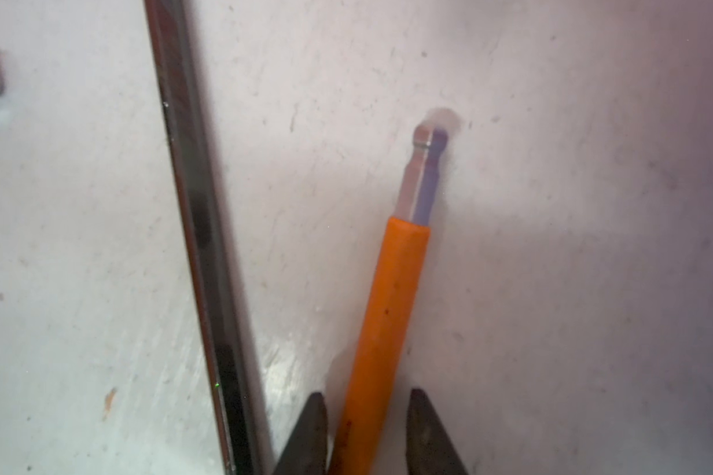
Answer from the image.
Q1. gap between jaw tips and the orange-sleeved hex key at column 407, row 227?
A1. 4 centimeters

